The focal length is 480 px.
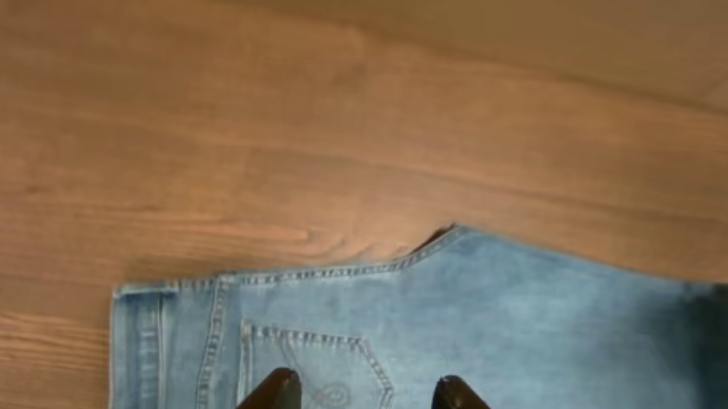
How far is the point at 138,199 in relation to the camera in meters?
0.477

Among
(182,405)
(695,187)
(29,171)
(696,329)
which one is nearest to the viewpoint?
(182,405)

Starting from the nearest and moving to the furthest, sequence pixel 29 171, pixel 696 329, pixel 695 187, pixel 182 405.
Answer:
pixel 182 405, pixel 29 171, pixel 696 329, pixel 695 187

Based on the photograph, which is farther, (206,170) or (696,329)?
(696,329)

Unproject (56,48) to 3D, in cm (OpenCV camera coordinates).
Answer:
(-32.5, -16.4, 50.9)

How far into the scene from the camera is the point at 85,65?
50.9 cm

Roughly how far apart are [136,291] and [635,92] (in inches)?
24.61

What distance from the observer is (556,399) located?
19.06 inches

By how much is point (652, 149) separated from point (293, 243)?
0.462 m

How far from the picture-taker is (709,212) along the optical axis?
1.905 feet

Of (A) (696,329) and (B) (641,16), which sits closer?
(B) (641,16)

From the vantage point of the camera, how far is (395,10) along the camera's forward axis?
534 millimetres

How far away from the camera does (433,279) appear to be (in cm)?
50.0

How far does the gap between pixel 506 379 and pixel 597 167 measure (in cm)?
27.8

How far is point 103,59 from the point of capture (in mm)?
514

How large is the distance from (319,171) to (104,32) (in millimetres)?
278

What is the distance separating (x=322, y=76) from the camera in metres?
0.549

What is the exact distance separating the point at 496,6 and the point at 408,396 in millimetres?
411

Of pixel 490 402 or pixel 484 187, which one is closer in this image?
pixel 490 402

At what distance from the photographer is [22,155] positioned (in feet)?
1.547

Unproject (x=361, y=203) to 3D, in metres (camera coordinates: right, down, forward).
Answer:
(-0.002, 0.000, 0.513)

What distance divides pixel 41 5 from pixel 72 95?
0.376 ft

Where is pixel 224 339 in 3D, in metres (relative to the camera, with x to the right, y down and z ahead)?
(-0.131, 0.127, 0.442)
